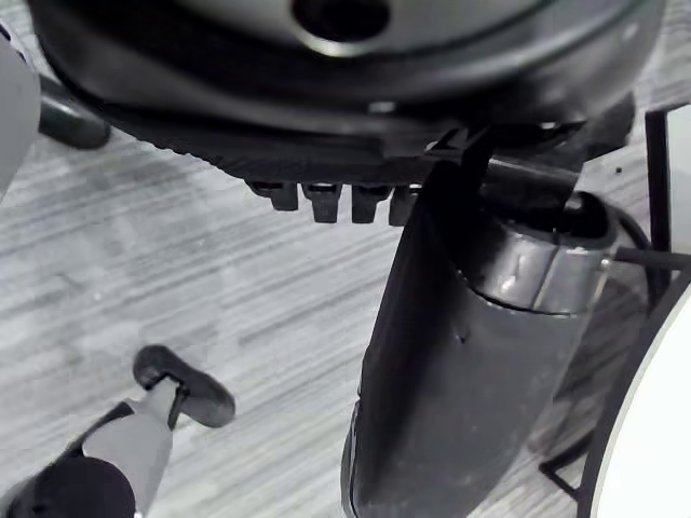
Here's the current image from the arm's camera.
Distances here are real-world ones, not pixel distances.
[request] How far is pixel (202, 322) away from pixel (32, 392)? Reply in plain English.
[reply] The vector from pixel (202, 322) to pixel (32, 392) has a length of 27.8 cm.
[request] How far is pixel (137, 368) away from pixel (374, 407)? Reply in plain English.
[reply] The vector from pixel (137, 368) to pixel (374, 407) has a length of 62.3 cm.
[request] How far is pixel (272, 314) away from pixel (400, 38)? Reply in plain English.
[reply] The vector from pixel (272, 314) to pixel (400, 38) has a length of 60.9 cm.
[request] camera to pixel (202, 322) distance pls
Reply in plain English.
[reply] Pixel (202, 322) appears at a camera distance of 57.6 cm.
